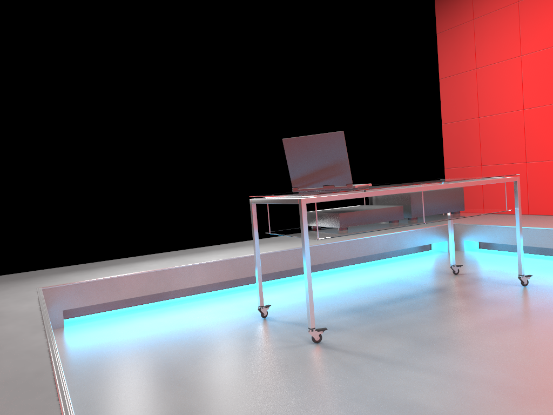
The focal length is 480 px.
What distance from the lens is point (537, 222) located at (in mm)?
3989

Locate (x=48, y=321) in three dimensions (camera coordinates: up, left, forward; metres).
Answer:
(-0.48, 0.95, 2.00)

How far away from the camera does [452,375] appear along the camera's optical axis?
69.6 inches

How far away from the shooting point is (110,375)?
6.63 feet

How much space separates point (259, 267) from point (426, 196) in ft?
3.39

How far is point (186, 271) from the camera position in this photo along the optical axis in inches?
125

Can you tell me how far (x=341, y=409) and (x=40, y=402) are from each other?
901mm

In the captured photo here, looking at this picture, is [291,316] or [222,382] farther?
[291,316]

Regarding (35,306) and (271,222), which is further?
(271,222)

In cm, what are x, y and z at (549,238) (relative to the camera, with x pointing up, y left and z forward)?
(-23, -205, 359)

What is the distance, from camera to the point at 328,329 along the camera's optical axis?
7.88 feet

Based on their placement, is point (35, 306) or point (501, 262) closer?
point (35, 306)

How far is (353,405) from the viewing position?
159 cm

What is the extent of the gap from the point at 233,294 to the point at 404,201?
1347mm

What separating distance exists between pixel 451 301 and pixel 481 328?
0.48 metres

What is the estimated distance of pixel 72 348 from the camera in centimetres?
242

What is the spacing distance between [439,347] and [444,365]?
20 cm

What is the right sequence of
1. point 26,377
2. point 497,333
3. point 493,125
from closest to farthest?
point 26,377, point 497,333, point 493,125

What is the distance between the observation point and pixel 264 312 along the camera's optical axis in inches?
105

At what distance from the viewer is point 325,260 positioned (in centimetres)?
371

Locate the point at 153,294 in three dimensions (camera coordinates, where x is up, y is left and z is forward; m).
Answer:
(-0.59, 0.84, 3.28)

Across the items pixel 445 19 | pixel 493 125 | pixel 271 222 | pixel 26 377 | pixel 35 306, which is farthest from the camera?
pixel 445 19

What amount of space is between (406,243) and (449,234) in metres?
0.73
